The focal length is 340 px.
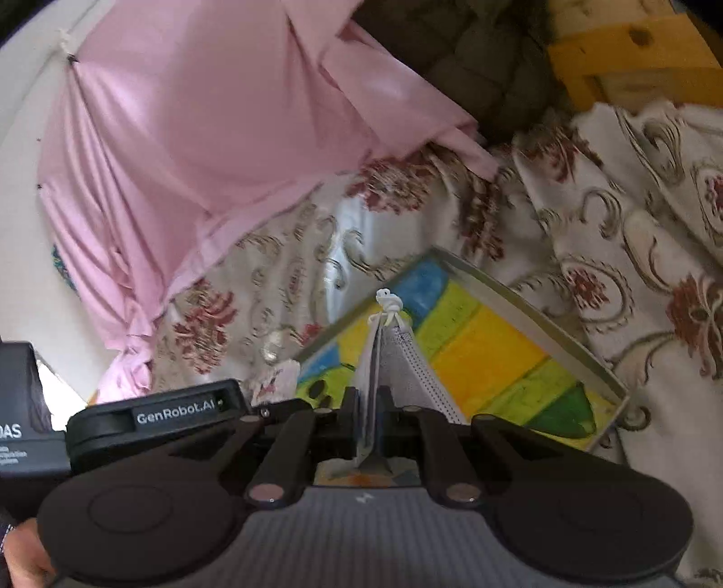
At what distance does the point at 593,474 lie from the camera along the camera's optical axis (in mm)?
53

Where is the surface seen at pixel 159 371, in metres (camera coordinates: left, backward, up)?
(0.379, -0.531, -0.103)

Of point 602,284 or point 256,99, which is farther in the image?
point 256,99

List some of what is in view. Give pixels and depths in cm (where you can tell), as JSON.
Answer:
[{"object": "folded grey face mask", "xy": [402, 362]}, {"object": "pink cloth", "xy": [204, 136], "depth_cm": 67.9}]

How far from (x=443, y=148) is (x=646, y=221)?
33.5 centimetres

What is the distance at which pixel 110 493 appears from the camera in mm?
44

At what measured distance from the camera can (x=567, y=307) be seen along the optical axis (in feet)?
0.822

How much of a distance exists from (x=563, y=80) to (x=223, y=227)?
0.616 metres

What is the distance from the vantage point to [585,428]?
16.9 centimetres

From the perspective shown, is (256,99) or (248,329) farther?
(256,99)

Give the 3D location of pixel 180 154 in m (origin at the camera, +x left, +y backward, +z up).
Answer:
(0.462, -0.680, 0.404)

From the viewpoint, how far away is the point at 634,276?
17.9cm

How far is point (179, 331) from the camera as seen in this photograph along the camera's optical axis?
52.9cm

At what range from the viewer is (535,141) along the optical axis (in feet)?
1.209

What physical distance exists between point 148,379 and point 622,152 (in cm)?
86.4

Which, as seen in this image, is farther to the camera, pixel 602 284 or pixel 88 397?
pixel 88 397

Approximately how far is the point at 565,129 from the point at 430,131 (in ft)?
0.663

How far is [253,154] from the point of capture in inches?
27.92
